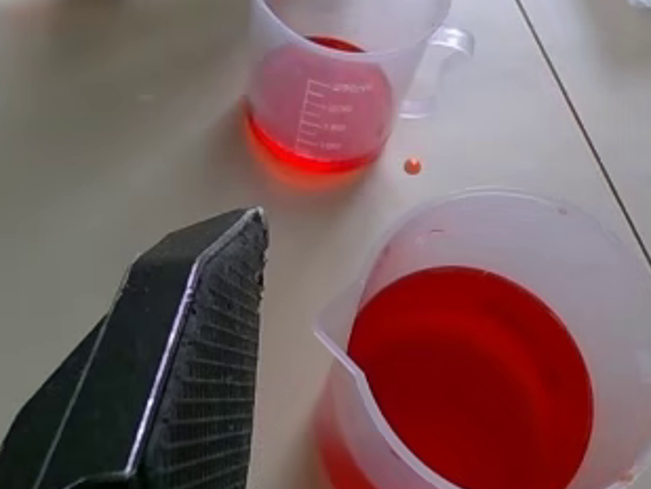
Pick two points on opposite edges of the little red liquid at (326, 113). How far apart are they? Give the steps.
Real size: about 5.8 cm
Edges: (250, 94), (391, 130)
Size in the image = sqrt((391 - 250)^2 + (130 - 94)^2) = 146 px
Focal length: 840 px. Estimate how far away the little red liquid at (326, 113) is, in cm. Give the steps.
Distance from the camera = focal length * real size / size in the image = 840 * 5.8 / 146 = 33.4 cm
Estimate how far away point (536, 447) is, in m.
0.29
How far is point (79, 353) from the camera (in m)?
0.07
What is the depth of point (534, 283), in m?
0.28
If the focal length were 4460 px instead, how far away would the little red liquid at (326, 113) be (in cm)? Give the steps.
Distance from the camera = focal length * real size / size in the image = 4460 * 5.8 / 146 = 177.2 cm
